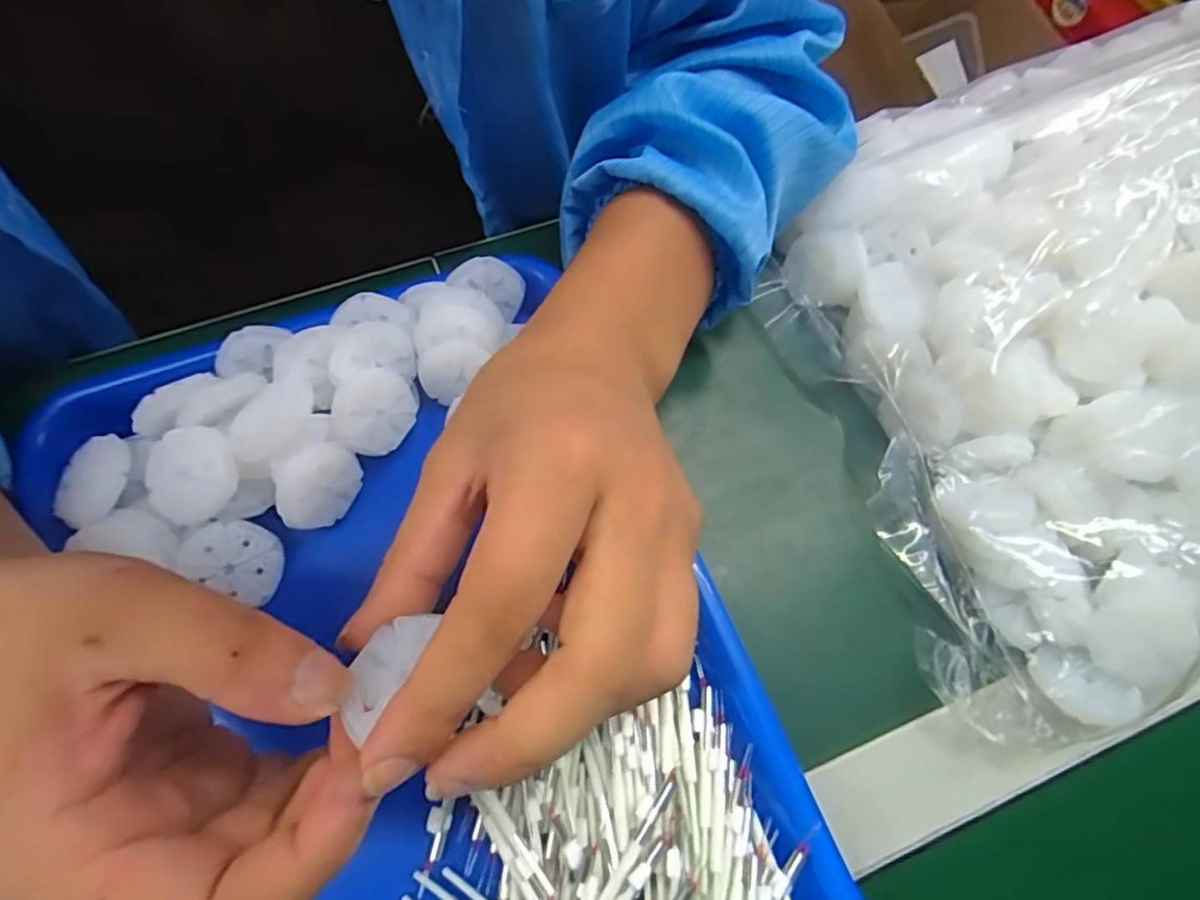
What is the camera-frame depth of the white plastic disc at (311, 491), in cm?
25.7
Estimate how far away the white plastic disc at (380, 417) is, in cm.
26.7
